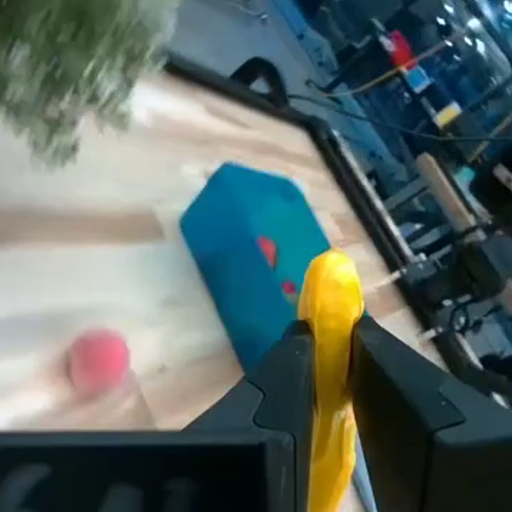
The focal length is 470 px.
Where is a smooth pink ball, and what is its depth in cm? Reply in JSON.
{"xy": [98, 356], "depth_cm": 25.0}
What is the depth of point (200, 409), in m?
0.312
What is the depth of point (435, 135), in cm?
398.7
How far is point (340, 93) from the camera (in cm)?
457.4
